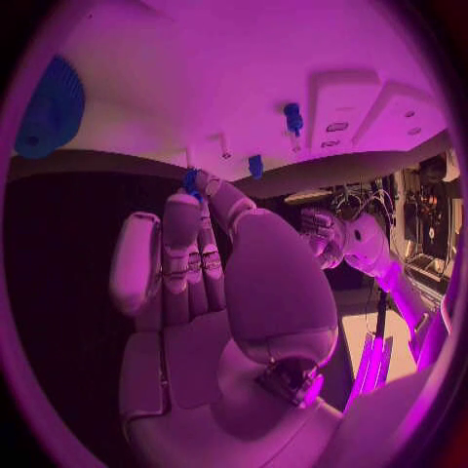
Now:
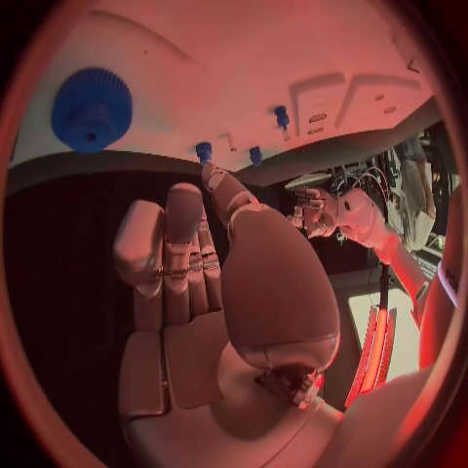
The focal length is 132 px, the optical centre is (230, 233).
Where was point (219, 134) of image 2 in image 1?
[211, 134]
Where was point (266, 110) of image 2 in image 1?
[276, 107]
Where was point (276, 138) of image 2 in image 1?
[282, 147]
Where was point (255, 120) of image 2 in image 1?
[258, 119]
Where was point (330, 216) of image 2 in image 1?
[337, 245]
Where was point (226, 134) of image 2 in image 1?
[219, 134]
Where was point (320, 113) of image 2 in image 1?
[341, 121]
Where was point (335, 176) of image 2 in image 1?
[336, 194]
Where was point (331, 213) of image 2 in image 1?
[339, 240]
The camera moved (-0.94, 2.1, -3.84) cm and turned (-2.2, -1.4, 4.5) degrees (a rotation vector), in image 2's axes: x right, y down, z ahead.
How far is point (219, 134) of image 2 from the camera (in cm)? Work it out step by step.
Match in image 1: (211, 134)
Lens distortion: too large to triangulate
Estimated depth ~ 14.6 cm
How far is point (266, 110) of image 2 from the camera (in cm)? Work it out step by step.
Match in image 1: (276, 107)
Lens distortion: too large to triangulate
Estimated depth ~ 11.8 cm
